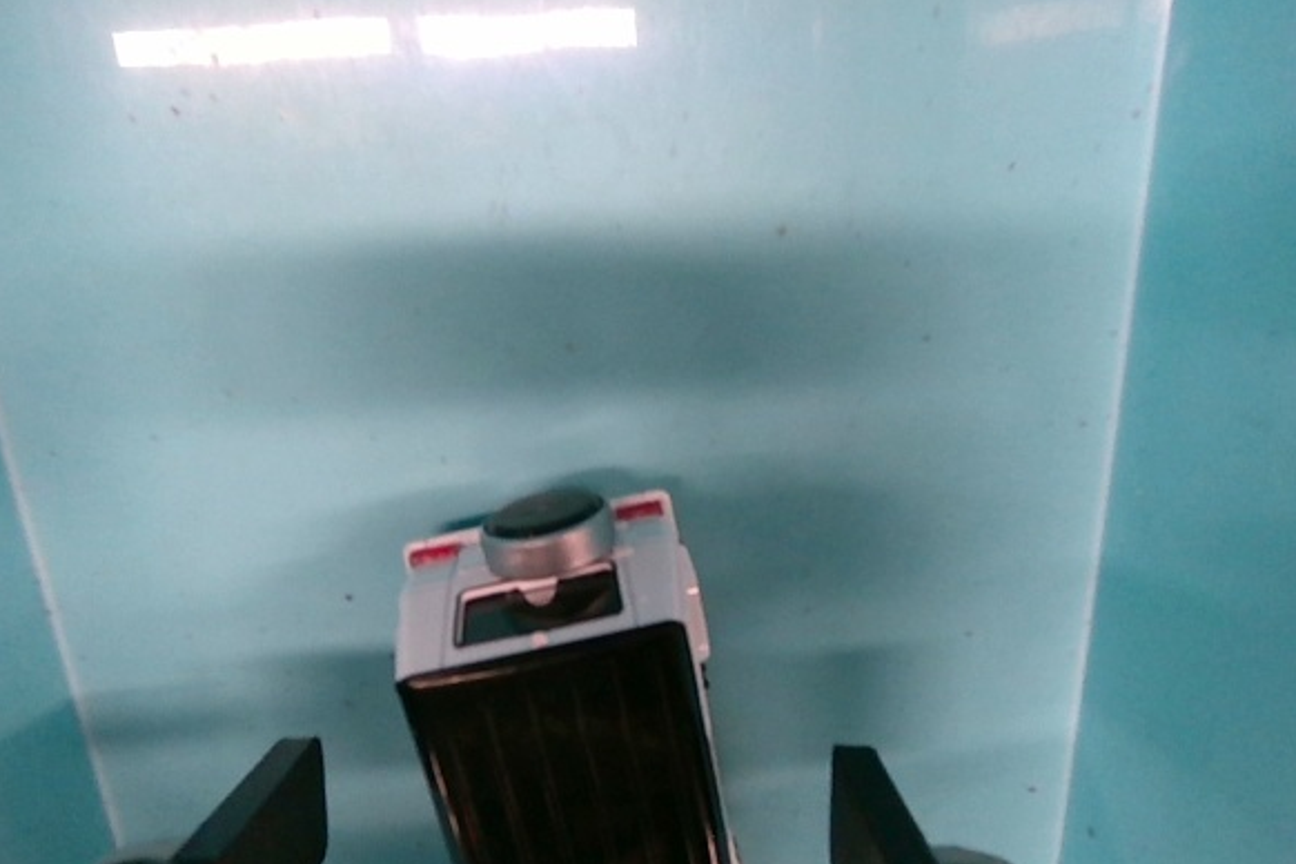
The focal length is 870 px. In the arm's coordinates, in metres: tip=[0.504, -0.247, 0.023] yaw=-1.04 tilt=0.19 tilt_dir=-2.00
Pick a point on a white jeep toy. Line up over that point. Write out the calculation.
White jeep toy: pixel (571, 771)
Going straight down, the gripper lands at: (585, 766)
Error right in the image ≈ -0.003 m
Error up in the image ≈ 0.019 m
Image right, in the arm's axes = (cos(yaw), sin(yaw)) = (cos(-1.04), sin(-1.04)) = (0.506, -0.862)
Image up, in the arm's axes = (-sin(yaw), cos(yaw)) = (0.862, 0.506)
Move = error right × image right + error up × image up = -0.003 × (0.506, -0.862) + 0.019 × (0.862, 0.506) = (0.015, 0.012) m
Target = tip + move = (0.504, -0.247) + (0.015, 0.012) = (0.519, -0.235) m
Length of the move = √(0.015² + 0.012²) = 0.019 m
Lined up to begin with (within 0.02 m)? 0.019 < 0.02, so yes
